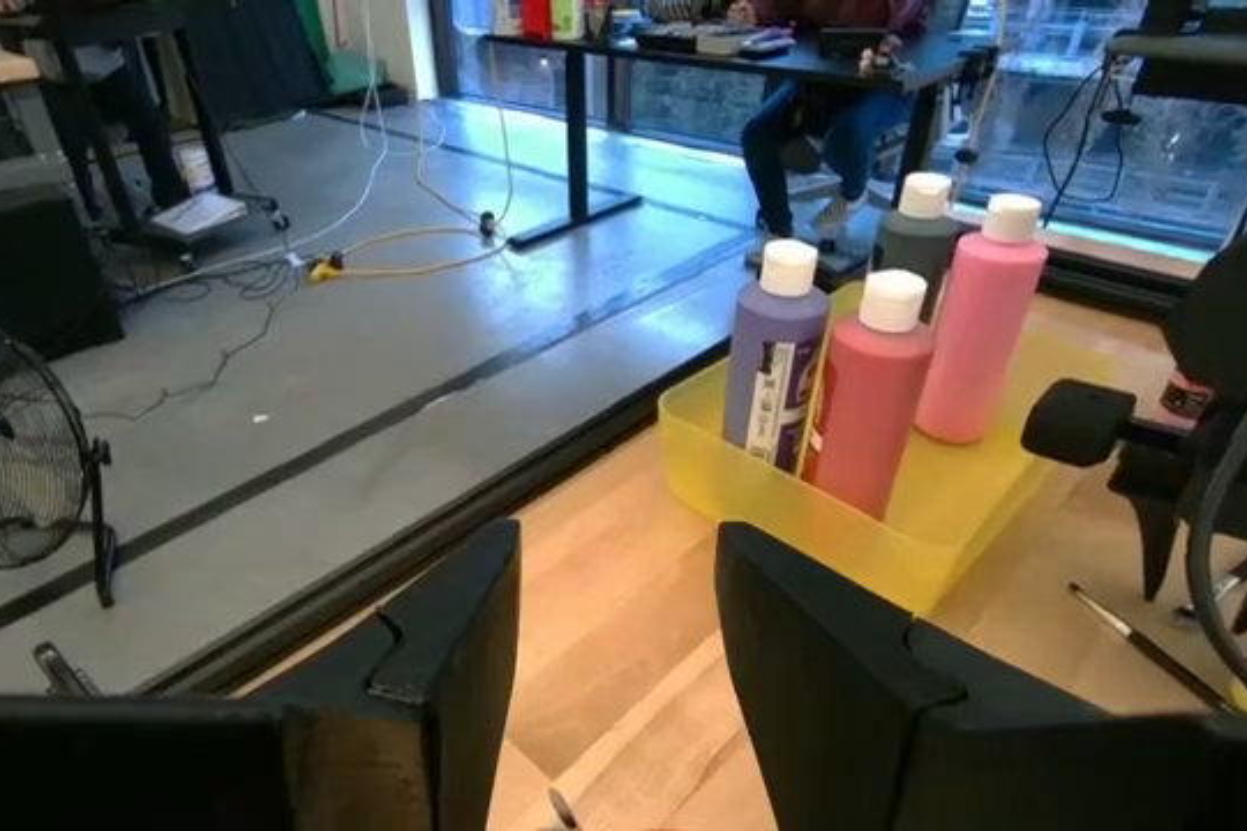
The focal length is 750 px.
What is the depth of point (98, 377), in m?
2.291
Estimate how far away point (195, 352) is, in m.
2.398
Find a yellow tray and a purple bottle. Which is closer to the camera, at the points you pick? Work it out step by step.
Yellow tray: pixel (964, 488), depth ≈ 47.8 cm
Purple bottle: pixel (779, 303), depth ≈ 39.5 cm
Depths: 39.5 < 47.8
Closer to the camera: purple bottle
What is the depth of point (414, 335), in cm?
244.5
